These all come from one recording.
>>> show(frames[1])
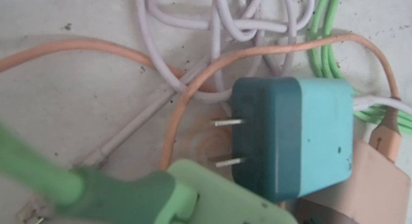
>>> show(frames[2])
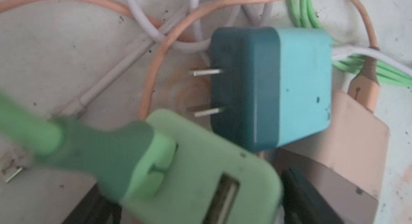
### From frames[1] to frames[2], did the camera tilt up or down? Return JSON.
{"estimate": "down"}

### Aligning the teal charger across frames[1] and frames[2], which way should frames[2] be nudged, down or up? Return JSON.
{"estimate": "down"}

